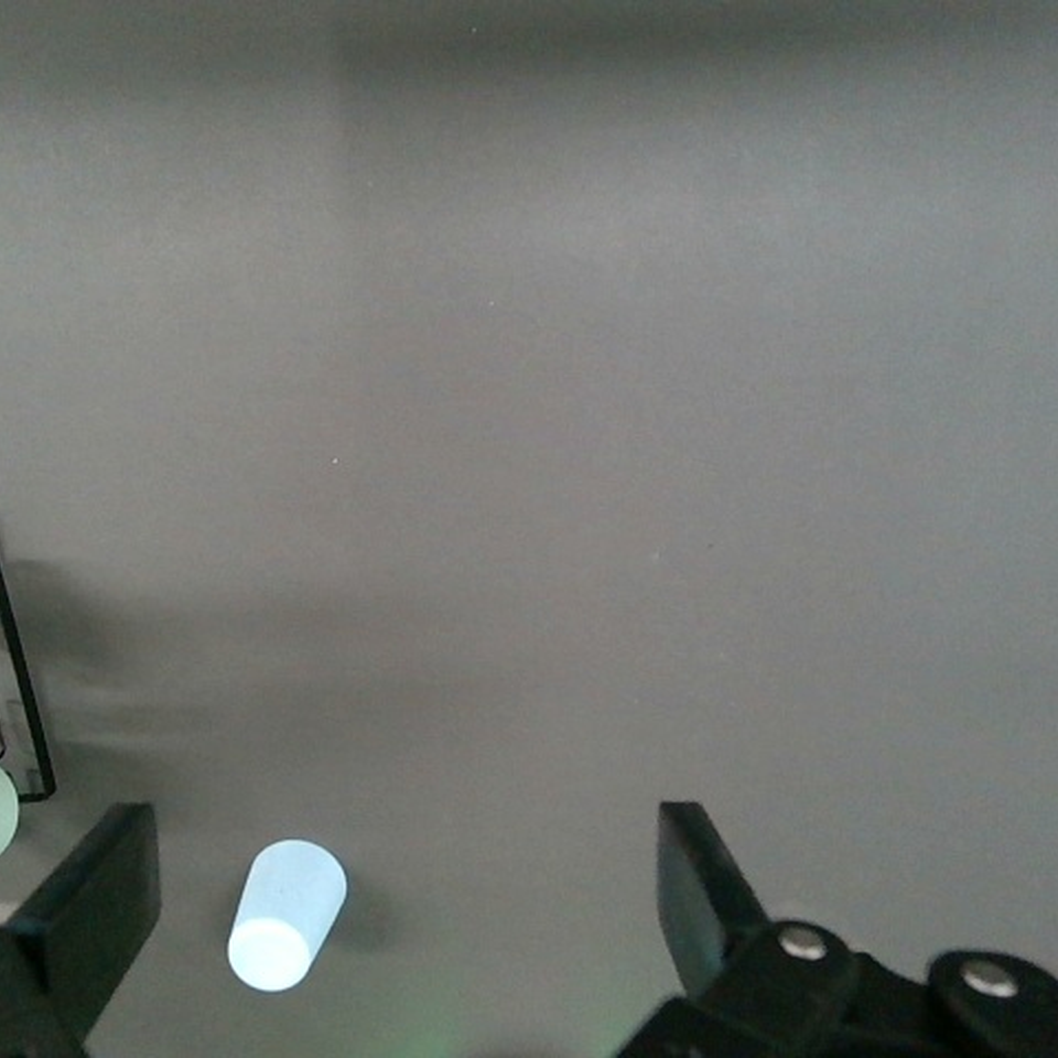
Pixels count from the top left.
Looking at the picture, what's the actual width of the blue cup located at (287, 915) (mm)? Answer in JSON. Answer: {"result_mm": 68}
